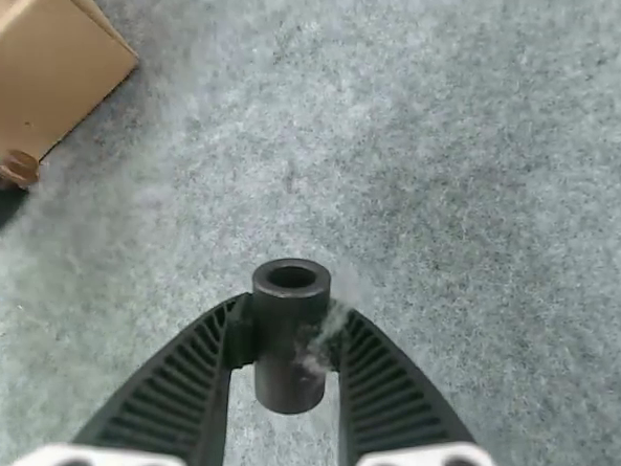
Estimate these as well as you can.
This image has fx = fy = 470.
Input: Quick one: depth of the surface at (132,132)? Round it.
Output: 10 inches.
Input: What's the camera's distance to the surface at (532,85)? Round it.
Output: 8 inches.
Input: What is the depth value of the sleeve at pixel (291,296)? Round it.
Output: 4 inches.
